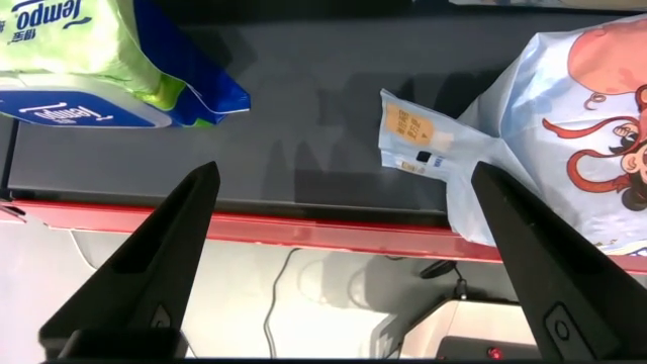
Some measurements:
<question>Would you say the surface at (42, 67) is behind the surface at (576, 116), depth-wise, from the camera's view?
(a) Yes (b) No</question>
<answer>a</answer>
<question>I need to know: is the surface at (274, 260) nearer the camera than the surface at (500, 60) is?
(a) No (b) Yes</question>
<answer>a</answer>
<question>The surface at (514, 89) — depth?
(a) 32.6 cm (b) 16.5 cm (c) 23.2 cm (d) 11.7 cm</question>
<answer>d</answer>
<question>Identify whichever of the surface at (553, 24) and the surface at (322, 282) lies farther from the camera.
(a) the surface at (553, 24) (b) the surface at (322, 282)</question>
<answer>b</answer>
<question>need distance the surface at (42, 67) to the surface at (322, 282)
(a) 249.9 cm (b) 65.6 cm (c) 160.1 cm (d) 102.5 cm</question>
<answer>d</answer>
